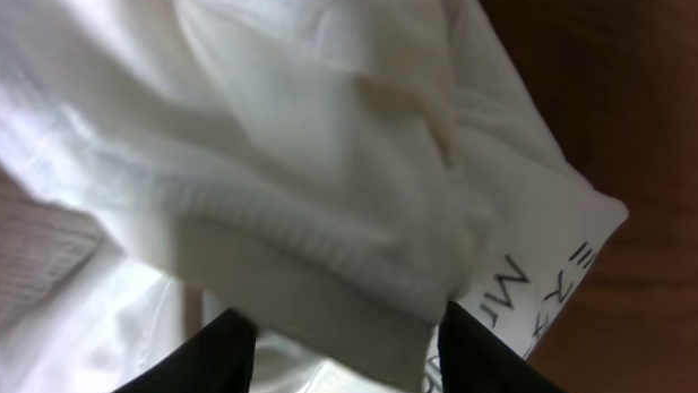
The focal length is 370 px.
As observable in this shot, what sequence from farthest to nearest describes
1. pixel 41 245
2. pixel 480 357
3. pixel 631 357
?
1. pixel 631 357
2. pixel 41 245
3. pixel 480 357

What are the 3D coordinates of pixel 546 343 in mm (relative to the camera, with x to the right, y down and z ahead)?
(108, 80, 199)

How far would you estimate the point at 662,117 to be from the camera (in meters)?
0.18

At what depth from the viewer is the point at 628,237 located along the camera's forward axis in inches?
7.74

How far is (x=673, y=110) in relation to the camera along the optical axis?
0.18 m

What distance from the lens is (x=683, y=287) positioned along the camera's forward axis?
0.701 feet

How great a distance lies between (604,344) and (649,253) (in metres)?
0.06

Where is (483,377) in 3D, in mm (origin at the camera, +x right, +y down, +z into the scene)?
(25, 33, 67)

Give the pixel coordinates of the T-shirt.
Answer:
(327, 141)

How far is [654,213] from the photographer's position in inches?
7.76

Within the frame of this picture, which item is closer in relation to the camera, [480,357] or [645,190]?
[480,357]

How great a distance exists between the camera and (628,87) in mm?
177

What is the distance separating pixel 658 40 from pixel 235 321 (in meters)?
0.22

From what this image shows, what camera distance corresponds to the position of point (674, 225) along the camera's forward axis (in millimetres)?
202

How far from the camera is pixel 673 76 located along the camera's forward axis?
0.18 meters

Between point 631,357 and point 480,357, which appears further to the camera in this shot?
point 631,357

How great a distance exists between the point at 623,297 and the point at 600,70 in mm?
126

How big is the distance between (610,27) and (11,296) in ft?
0.87
